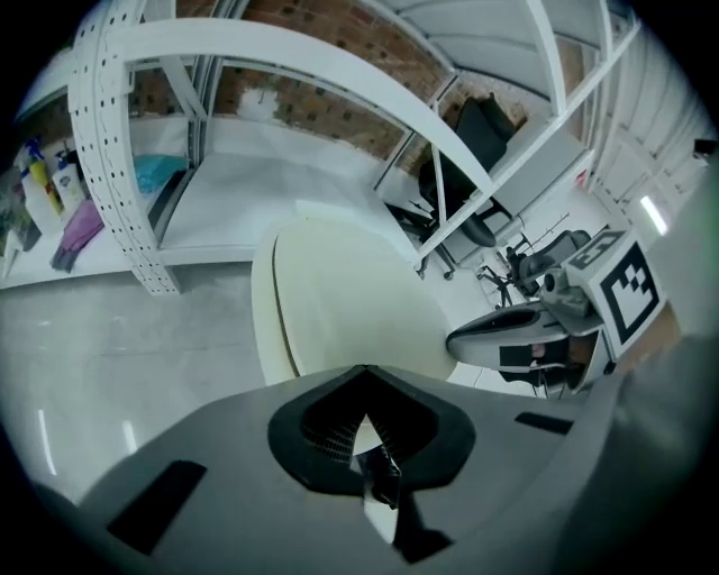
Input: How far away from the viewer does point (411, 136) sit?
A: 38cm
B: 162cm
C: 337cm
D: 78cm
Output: D
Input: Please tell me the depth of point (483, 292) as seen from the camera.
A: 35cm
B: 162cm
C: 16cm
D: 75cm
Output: B
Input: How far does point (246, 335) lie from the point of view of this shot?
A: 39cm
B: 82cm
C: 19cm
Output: A
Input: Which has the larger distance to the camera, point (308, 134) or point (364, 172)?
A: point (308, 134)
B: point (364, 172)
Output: B
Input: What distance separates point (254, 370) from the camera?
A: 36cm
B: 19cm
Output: A
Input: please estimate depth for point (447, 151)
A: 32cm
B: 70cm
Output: A
